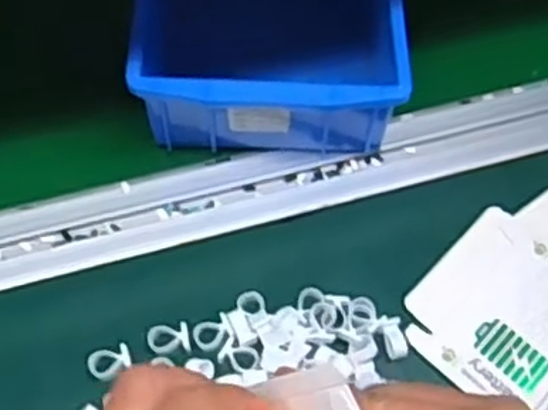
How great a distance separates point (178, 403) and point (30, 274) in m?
0.18

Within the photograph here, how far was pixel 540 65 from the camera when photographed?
22.97 inches

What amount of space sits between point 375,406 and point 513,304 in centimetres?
14.9

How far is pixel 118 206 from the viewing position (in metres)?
0.45

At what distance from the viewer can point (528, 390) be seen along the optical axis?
0.40m

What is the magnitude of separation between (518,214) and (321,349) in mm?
128

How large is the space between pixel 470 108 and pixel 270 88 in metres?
0.13

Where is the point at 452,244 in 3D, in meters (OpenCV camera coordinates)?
(0.090, 0.020, 0.428)

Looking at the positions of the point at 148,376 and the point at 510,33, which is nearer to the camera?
the point at 148,376

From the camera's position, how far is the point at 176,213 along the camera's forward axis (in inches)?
17.61

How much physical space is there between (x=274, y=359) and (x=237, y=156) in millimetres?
121

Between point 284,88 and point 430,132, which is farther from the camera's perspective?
point 430,132

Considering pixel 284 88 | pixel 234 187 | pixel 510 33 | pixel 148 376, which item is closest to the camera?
pixel 148 376

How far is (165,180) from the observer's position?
452 mm

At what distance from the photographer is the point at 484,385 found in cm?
39.7

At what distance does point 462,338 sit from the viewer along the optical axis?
1.337 feet

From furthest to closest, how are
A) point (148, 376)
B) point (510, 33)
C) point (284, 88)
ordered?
point (510, 33)
point (284, 88)
point (148, 376)

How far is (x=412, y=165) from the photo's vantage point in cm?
46.5

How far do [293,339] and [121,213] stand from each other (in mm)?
115

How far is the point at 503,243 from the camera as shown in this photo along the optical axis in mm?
427

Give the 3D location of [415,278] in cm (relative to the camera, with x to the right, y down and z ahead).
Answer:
(7.0, 3.6, 41.9)

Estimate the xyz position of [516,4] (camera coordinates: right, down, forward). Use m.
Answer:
(0.166, -0.137, 0.582)

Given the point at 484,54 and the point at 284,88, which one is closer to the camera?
the point at 284,88
